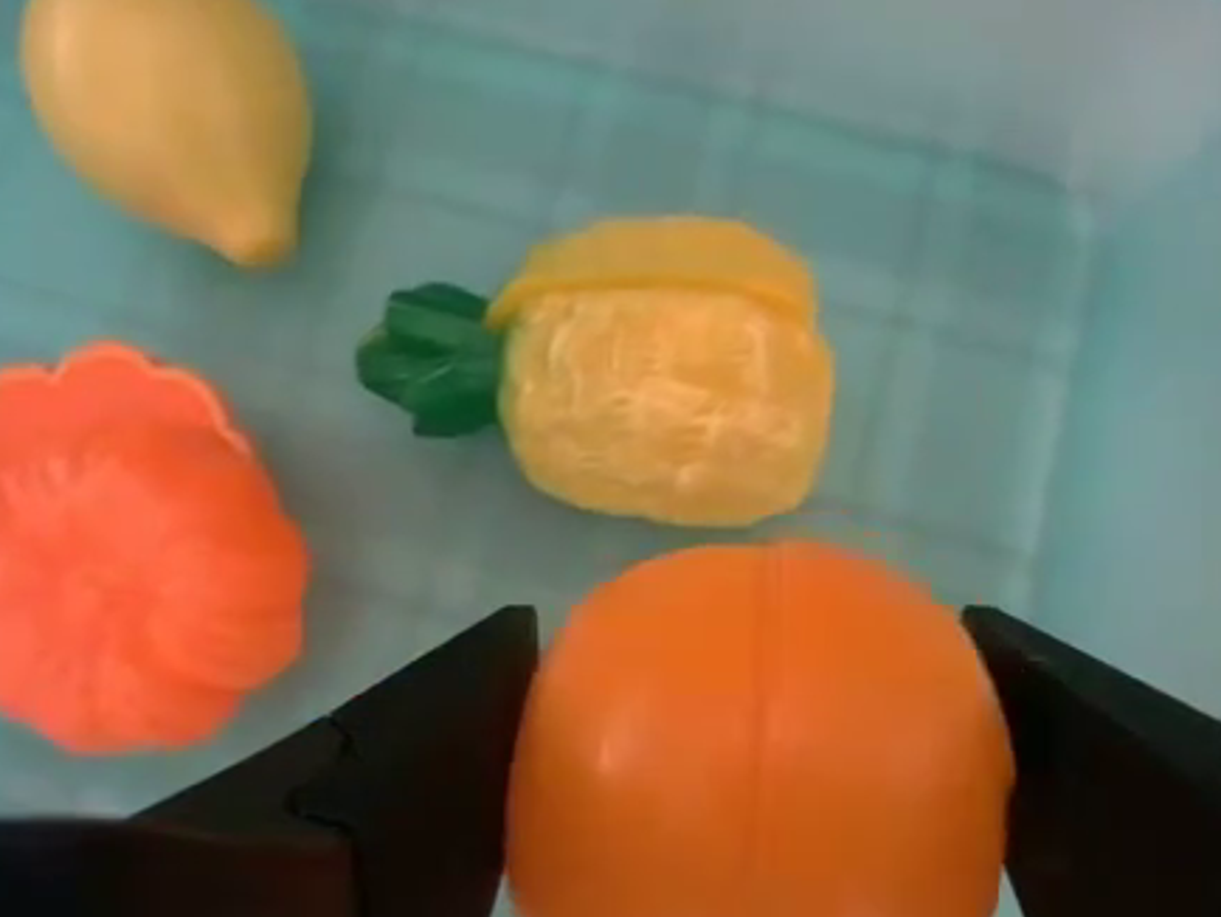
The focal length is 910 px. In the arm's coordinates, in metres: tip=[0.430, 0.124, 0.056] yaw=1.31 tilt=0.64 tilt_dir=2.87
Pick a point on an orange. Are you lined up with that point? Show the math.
Orange: at (763, 766)
Going straight down, the gripper lands at: (753, 649)
Gap right in the image ≈ -0.002 m
Gap up in the image ≈ -0.013 m
Image right, in the arm's axes = (cos(yaw), sin(yaw)) = (cos(1.31), sin(1.31)) = (0.258, 0.966)
Image up, in the arm's axes = (-sin(yaw), cos(yaw)) = (-0.966, 0.258)
Move = gap right * image right + gap up * image up = -0.002 * (0.258, 0.966) + (-0.013) * (-0.966, 0.258) = (0.012, -0.005) m
Target = tip + move = (0.430, 0.124) + (0.012, -0.005) = (0.442, 0.119) m
Distance to move = sqrt(0.012^2 + (-0.005)^2) = 0.013 m
Lined up (within 0.02 m)? 0.013 < 0.02, so yes
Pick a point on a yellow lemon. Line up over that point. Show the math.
Yellow lemon: at (164, 77)
Going straight down, the gripper lands at: (753, 649)
Gap right in the image ≈ -0.091 m
Gap up in the image ≈ 0.092 m
Image right, in the arm's axes = (cos(yaw), sin(yaw)) = (cos(1.31), sin(1.31)) = (0.258, 0.966)
Image up, in the arm's axes = (-sin(yaw), cos(yaw)) = (-0.966, 0.258)
Move = gap right * image right + gap up * image up = -0.091 * (0.258, 0.966) + 0.092 * (-0.966, 0.258) = (-0.112, -0.064) m
Target = tip + move = (0.430, 0.124) + (-0.112, -0.064) = (0.318, 0.060) m
Distance to move = sqrt((-0.112)^2 + (-0.064)^2) = 0.129 m
Lined up before the move (within 0.02 m)? 0.129 >= 0.02, so no
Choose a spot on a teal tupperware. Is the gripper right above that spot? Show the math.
Teal tupperware: at (1045, 153)
Going straight down, the gripper lands at: (753, 649)
Gap right in the image ≈ 0.068 m
Gap up in the image ≈ 0.107 m
Image right, in the arm's axes = (cos(yaw), sin(yaw)) = (cos(1.31), sin(1.31)) = (0.258, 0.966)
Image up, in the arm's axes = (-sin(yaw), cos(yaw)) = (-0.966, 0.258)
Move = gap right * image right + gap up * image up = 0.068 * (0.258, 0.966) + 0.107 * (-0.966, 0.258) = (-0.086, 0.093) m
Target = tip + move = (0.430, 0.124) + (-0.086, 0.093) = (0.344, 0.217) m
Distance to move = sqrt((-0.086)^2 + 0.093^2) = 0.127 m
Lined up (within 0.02 m)? 0.127 >= 0.02, so no
